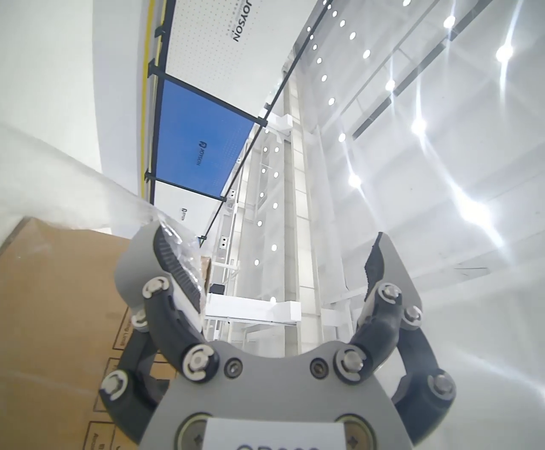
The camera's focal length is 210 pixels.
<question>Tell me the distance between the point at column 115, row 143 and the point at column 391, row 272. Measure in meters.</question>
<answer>roughly 2.153m</answer>
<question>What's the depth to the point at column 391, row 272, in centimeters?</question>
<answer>Roughly 9.4cm from the viewpoint.</answer>
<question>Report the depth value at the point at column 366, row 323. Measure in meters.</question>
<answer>It's about 0.074m away.</answer>
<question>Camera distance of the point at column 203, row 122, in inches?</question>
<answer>That's 87.4in.</answer>
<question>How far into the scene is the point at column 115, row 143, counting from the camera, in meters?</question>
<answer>1.594m from the camera.</answer>
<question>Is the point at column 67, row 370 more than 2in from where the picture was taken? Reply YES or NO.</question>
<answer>YES</answer>
